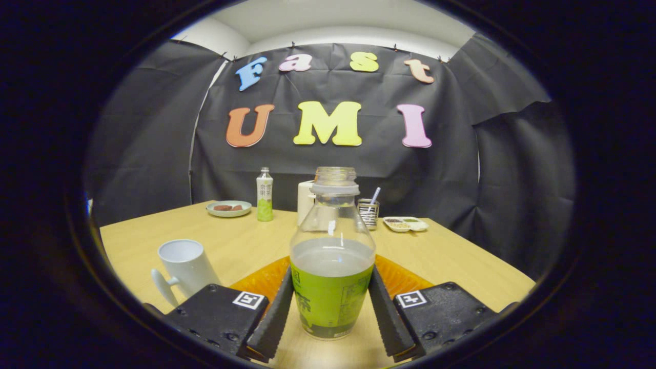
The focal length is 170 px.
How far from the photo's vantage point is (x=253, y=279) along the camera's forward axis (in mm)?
90

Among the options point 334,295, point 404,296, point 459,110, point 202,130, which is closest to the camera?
point 404,296

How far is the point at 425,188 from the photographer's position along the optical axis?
29.97 inches

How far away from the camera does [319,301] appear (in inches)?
3.62

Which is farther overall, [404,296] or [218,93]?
[218,93]

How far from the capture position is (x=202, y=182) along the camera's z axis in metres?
0.826

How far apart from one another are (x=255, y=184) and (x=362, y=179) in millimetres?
557

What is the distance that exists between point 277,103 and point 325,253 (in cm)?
100.2

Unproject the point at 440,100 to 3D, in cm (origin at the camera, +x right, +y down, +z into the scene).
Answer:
(65.8, -61.0, 69.8)

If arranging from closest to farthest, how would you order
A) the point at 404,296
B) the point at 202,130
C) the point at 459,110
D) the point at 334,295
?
the point at 404,296 < the point at 334,295 < the point at 459,110 < the point at 202,130

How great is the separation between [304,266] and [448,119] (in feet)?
3.467

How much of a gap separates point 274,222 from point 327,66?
1107 mm

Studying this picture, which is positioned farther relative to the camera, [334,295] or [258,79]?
[258,79]

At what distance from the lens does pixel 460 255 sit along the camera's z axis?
27.0cm

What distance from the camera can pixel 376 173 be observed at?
2.571ft

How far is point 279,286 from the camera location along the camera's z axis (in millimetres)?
88

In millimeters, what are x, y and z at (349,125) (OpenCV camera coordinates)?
(90, -371, 802)

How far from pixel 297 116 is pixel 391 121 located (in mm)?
513

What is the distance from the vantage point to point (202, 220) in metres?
0.448

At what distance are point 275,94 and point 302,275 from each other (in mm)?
1075

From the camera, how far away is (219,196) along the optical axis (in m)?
0.834

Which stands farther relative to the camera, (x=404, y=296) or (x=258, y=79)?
(x=258, y=79)

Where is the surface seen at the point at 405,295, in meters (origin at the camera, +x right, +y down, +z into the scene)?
(0.040, 0.068, 0.065)
